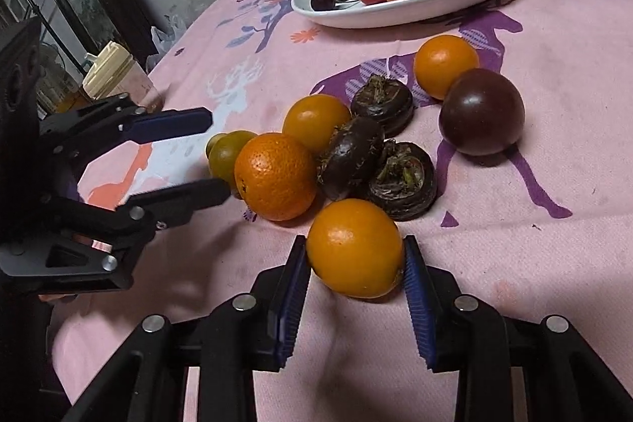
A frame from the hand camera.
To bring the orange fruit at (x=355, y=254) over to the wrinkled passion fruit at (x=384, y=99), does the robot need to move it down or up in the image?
up
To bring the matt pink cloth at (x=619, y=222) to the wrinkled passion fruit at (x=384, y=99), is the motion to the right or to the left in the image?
left
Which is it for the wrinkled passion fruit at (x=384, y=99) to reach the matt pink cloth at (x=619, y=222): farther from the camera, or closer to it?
closer
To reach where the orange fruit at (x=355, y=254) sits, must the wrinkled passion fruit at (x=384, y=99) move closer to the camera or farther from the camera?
closer
